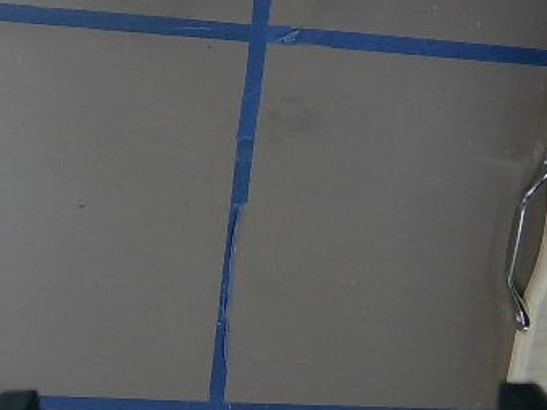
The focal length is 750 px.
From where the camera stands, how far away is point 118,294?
45.4cm

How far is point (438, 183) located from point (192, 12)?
0.594 feet

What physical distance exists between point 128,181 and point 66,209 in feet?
0.13

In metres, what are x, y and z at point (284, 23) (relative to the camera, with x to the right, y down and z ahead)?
(0.007, -0.103, 0.421)

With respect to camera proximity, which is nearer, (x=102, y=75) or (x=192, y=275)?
(x=102, y=75)

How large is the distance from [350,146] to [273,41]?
0.258ft

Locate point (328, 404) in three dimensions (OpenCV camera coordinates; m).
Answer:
(0.034, 0.127, 0.501)

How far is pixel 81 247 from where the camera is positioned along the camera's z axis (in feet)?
1.44

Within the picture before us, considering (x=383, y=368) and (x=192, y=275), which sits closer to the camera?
(x=192, y=275)

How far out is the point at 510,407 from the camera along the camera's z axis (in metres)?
0.15

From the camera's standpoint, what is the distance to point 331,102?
0.44 meters

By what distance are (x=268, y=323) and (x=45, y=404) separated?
0.15 meters

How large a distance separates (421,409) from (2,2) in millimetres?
364

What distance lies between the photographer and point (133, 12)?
40.4cm

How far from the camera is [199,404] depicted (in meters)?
0.49

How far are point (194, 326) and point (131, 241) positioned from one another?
0.07 m

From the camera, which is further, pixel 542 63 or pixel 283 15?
pixel 542 63

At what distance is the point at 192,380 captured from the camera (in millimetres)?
480

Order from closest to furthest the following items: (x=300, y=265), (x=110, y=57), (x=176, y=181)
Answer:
(x=110, y=57)
(x=176, y=181)
(x=300, y=265)

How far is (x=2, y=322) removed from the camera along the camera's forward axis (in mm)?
446

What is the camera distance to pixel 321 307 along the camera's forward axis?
479 millimetres

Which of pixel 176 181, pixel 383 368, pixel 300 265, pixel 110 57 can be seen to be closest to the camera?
pixel 110 57

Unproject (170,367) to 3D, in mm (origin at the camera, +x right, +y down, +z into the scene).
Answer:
(-65, 101, 475)
